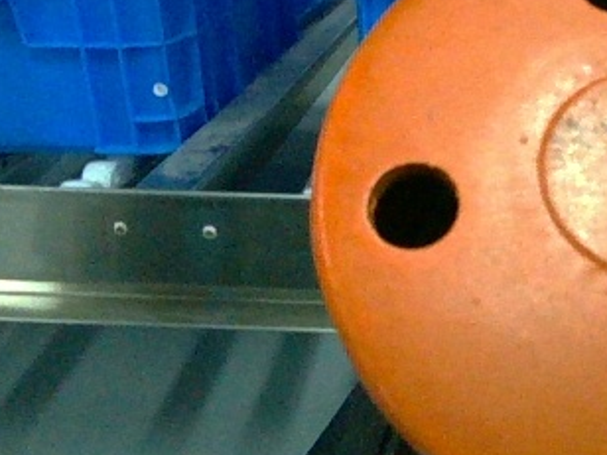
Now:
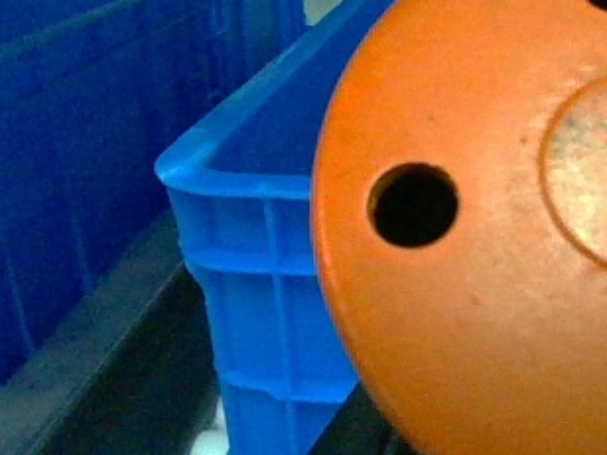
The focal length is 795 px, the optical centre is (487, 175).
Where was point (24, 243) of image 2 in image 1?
[213, 43]
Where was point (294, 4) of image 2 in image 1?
out of view
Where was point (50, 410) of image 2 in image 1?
[242, 129]
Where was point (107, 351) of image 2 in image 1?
[265, 110]
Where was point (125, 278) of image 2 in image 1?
[262, 84]
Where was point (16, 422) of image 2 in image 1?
[224, 132]
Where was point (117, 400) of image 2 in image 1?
[273, 138]
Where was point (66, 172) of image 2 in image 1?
[228, 9]
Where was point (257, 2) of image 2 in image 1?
out of view
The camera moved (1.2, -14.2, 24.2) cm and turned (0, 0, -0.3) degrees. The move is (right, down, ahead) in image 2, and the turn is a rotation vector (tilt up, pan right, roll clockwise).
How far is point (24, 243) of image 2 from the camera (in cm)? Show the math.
Same point in image 1: (213, 43)
Lens distortion: small
Without the rotation = (213, 43) rotated by (0, 0, 0.3) degrees = (214, 42)
Disparity in y = 42 - 243 = -201 px
Pixels from centre = 42 - 175 = -133 px
Depth = (focal length * move down - pixels from centre * move ahead) / disparity = (795 * (-14.2) - (-133) * 24.2) / (-201) = (-11289 - (-3218.6)) / (-201) = -8070.4 / (-201) = 40.2 cm
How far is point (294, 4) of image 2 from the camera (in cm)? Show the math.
Same point in image 1: out of view, so can't triangulate
Estimated depth ~ 101.6 cm
